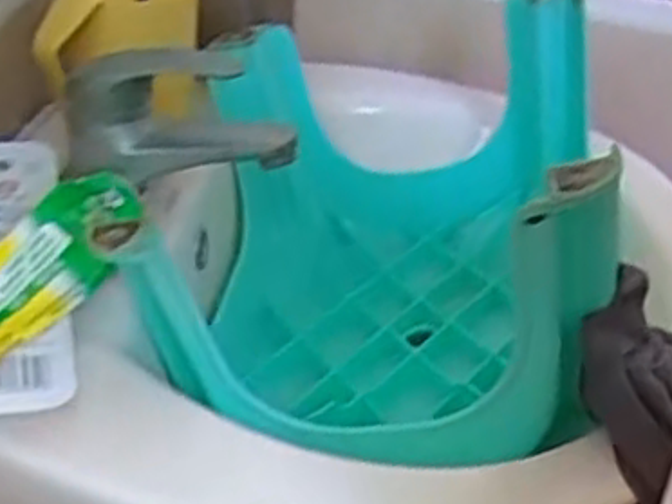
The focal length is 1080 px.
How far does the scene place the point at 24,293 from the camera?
1.804 ft

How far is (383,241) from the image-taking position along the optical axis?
0.794 m

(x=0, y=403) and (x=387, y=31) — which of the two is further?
(x=387, y=31)

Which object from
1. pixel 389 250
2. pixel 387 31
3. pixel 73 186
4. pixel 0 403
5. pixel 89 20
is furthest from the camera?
pixel 387 31

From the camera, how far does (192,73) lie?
24.73 inches

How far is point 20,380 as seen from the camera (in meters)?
0.504

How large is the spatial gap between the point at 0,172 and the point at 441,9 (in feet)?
1.315

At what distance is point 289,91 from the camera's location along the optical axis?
2.711 feet

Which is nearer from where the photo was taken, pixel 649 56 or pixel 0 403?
pixel 0 403

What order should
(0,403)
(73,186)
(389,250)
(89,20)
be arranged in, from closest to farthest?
1. (0,403)
2. (73,186)
3. (89,20)
4. (389,250)

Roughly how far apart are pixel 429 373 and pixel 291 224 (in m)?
0.177

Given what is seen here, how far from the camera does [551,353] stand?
525 mm

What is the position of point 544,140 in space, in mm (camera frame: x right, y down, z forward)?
(149, -80, 766)

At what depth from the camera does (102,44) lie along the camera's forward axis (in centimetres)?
70.2

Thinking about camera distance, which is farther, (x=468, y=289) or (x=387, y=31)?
(x=387, y=31)

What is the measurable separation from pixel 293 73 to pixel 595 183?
1.335 feet

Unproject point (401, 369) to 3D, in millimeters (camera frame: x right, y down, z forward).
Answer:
(41, 73, 673)

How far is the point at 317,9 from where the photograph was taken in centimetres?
83.7

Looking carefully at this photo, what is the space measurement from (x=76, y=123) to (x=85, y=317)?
0.135 meters

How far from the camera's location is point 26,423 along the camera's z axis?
0.493 meters

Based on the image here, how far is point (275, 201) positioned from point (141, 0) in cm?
17.9

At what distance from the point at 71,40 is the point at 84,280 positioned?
0.614 ft

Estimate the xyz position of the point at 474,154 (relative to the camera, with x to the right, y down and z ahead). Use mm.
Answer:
(103, -73, 803)
